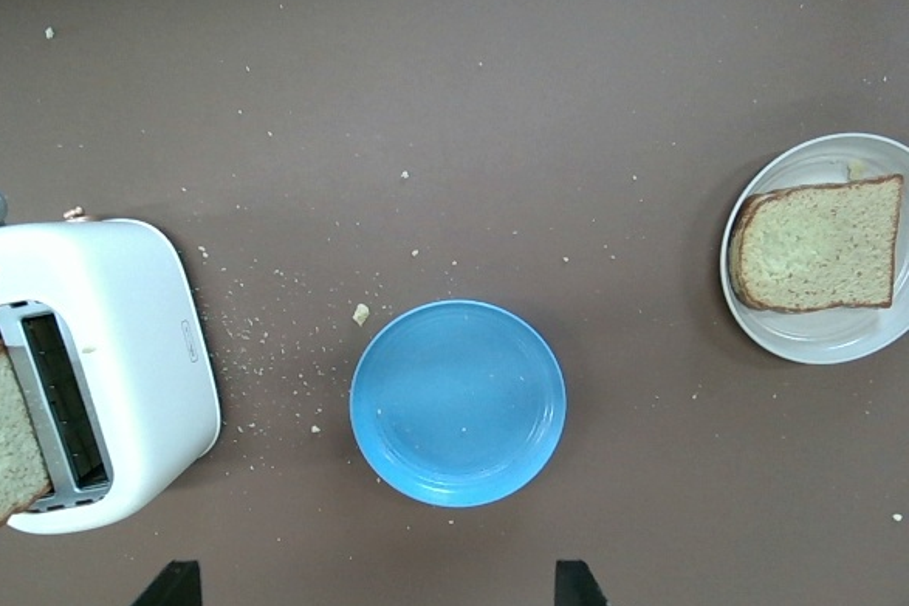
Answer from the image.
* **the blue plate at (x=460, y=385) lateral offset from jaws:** 5 cm right
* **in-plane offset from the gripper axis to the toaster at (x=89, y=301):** 21 cm left and 7 cm up
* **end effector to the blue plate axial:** 40 cm
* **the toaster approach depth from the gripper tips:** 24 cm
